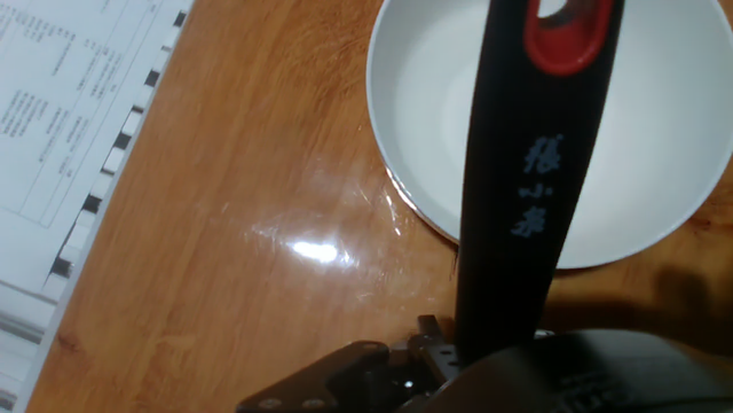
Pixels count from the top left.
* **spatial distance point (192,233) to point (57,33) (mm):** 169
* **point (44,318) z-depth (mm):** 331
* **sensor-to-point (95,278) distance (mm):** 333
* **measured depth of point (57,33) (mm):** 355
* **point (45,125) z distance from camera (mm):** 347
* **point (44,318) distance from point (45,125) (mm):** 126
* **depth reading for point (39,60) (mm):** 353
* **dist point (285,195) to point (39,60) (mm):** 195
